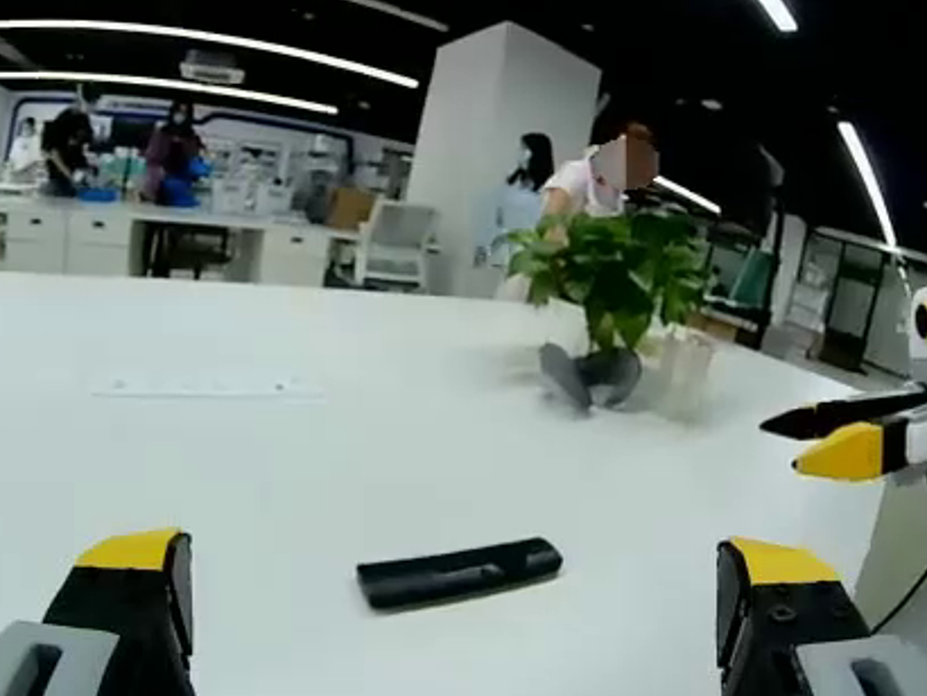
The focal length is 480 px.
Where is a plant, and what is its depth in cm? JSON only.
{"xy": [634, 270], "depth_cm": 69.4}
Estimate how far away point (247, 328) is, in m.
0.73
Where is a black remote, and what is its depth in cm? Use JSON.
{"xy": [403, 581], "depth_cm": 26.8}
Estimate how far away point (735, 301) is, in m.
1.68
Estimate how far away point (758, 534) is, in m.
0.38
